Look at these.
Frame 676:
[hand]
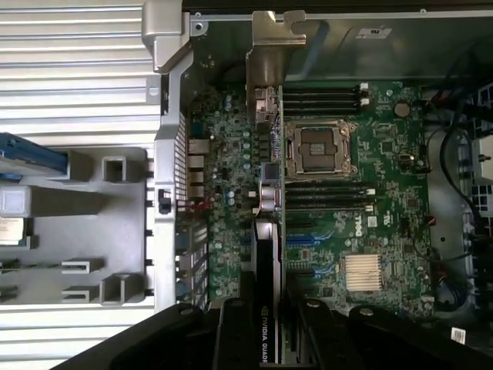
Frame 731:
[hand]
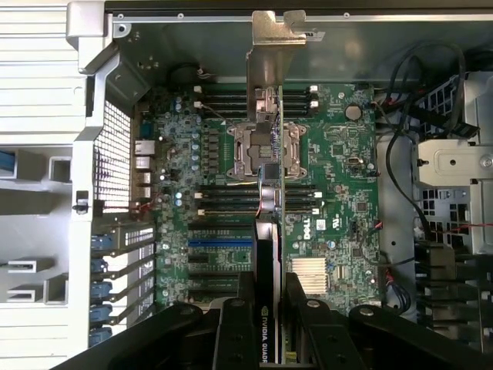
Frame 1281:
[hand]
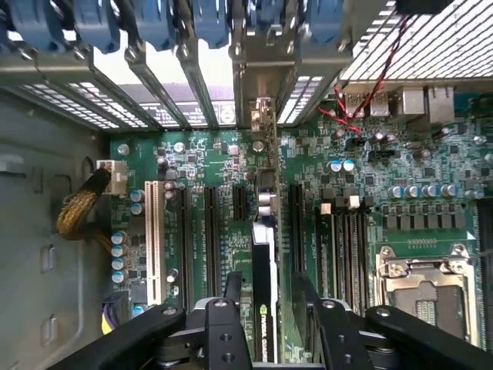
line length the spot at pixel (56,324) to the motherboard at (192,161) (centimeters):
12.9
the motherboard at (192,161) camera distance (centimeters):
22.3
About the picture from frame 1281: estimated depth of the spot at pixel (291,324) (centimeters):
21.9
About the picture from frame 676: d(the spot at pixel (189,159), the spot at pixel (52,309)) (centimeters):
27.4
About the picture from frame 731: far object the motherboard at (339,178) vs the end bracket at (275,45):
motherboard
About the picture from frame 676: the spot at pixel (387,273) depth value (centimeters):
38.4
